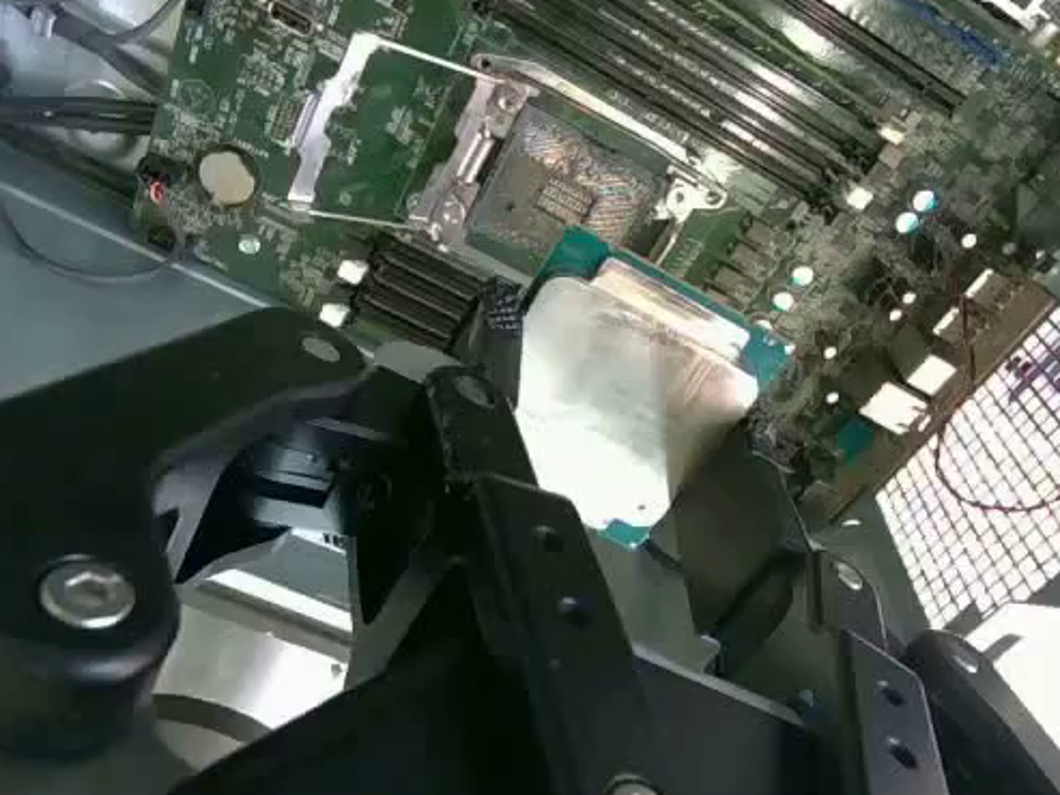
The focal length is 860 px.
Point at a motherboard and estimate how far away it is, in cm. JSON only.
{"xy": [805, 121], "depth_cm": 29.5}
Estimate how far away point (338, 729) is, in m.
0.065
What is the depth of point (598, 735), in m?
0.065
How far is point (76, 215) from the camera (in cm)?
31.8
